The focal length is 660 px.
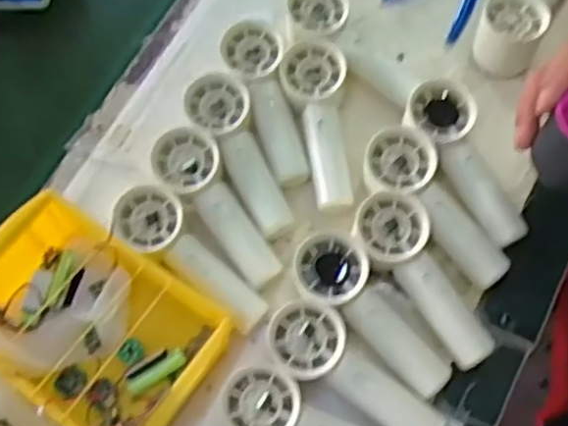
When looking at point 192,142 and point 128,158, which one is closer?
point 192,142

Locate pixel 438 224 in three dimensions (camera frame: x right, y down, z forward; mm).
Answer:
(127, 9, 535)

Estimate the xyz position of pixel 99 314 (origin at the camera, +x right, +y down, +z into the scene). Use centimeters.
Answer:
(-14.8, 8.2, 53.3)

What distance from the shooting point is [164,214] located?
53.7 cm

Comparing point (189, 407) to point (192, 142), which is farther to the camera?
point (192, 142)

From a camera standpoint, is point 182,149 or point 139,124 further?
point 139,124

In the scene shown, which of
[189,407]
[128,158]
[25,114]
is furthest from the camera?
[25,114]

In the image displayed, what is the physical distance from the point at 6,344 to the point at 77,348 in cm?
5.1

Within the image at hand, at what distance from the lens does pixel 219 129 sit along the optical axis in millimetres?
571

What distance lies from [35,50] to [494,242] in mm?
534

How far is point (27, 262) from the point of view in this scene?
58.4cm

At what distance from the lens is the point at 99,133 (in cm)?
63.4

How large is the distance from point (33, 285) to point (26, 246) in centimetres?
5.0

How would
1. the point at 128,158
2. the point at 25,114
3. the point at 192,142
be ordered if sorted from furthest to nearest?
1. the point at 25,114
2. the point at 128,158
3. the point at 192,142

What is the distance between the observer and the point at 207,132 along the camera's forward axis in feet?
1.816

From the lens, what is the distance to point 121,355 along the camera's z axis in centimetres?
51.9

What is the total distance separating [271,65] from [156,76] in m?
0.136

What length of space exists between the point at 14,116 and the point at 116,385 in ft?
1.285

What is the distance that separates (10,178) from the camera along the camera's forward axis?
2.544 ft

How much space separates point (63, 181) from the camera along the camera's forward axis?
60.1 centimetres

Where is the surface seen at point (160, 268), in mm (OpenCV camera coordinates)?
(-97, 44, 518)

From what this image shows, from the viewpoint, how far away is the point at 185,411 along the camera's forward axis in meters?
0.492
